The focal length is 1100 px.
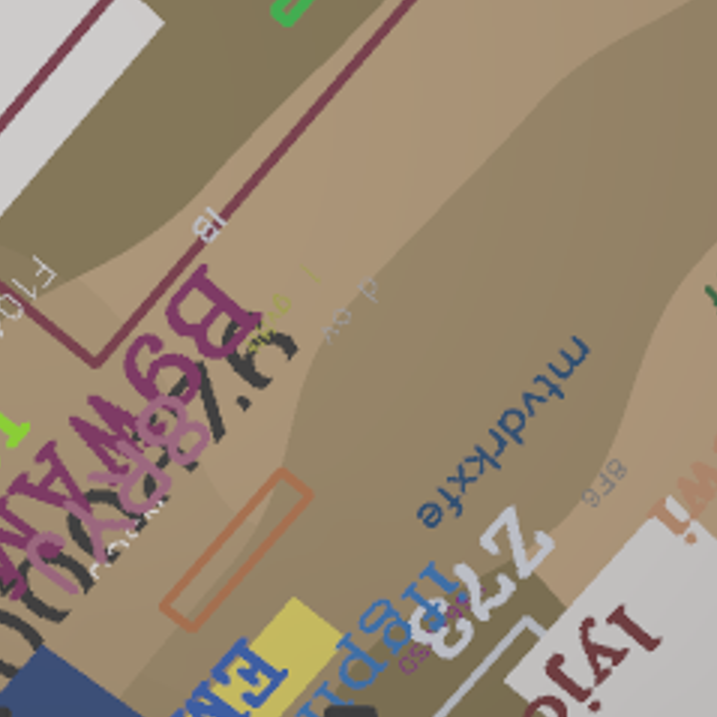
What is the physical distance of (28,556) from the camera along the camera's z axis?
150 millimetres

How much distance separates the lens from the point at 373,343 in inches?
6.27

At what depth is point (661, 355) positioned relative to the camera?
0.174 m

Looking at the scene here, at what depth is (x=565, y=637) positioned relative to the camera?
0.590 feet
